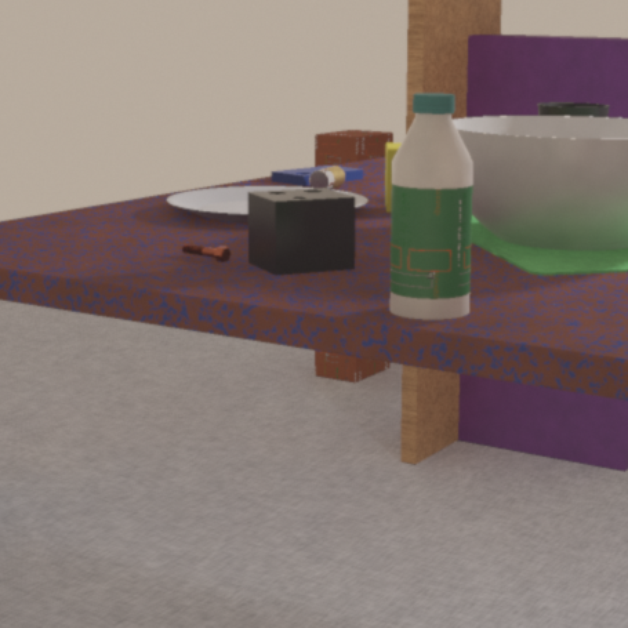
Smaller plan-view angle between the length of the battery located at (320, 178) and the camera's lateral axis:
65°
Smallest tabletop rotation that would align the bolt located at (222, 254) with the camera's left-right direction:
38°
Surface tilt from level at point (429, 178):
90°
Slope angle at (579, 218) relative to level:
55°
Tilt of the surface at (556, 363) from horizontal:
90°
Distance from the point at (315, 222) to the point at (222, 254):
98mm
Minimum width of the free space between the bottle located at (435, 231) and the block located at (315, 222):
139mm
